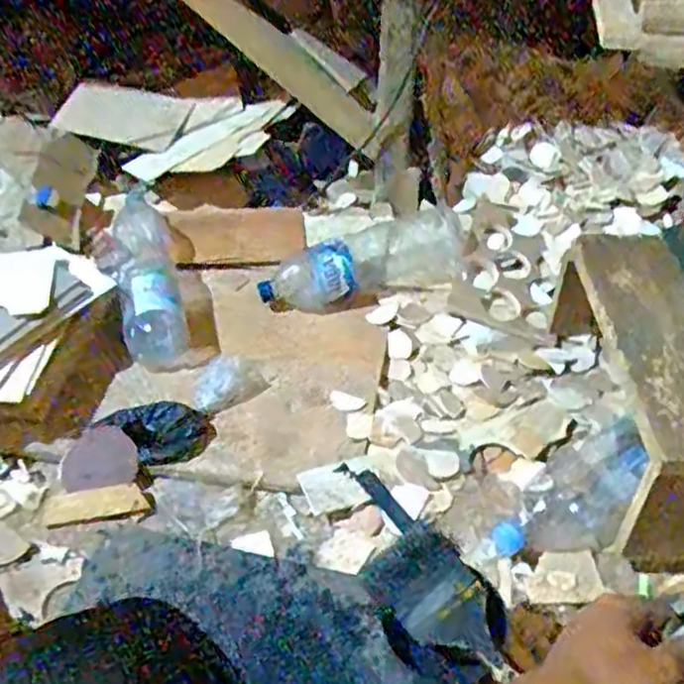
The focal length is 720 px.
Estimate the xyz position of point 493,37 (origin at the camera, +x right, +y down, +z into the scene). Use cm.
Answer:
(24.0, -48.3, 113.3)

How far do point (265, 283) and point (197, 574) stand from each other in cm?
45.0

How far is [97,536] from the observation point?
2.747 ft

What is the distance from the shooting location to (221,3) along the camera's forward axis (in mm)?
899

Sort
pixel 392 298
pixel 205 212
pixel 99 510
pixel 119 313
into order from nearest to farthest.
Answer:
pixel 99 510 → pixel 119 313 → pixel 392 298 → pixel 205 212

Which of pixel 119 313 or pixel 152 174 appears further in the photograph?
pixel 152 174

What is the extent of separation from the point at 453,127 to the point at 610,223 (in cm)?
31.2

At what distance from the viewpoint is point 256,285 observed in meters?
1.109

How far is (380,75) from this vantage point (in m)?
1.162

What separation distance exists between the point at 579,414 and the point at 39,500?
69.4 centimetres

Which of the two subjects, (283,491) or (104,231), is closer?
(283,491)

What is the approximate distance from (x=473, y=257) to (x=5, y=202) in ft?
2.538

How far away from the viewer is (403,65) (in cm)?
114.5

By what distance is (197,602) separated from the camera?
0.797m

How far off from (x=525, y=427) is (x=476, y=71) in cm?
60.3

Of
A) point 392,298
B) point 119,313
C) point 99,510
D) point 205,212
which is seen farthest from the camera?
point 205,212

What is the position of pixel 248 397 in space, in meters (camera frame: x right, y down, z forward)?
(-0.125, 0.074, 0.957)

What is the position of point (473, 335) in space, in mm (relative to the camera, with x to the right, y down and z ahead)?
(196, -10, 1064)

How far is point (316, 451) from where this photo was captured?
899 millimetres

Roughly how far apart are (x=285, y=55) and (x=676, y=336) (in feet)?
2.409

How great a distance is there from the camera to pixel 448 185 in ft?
4.065

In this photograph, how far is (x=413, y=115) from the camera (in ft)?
3.988

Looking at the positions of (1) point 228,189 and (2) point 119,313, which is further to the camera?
(1) point 228,189
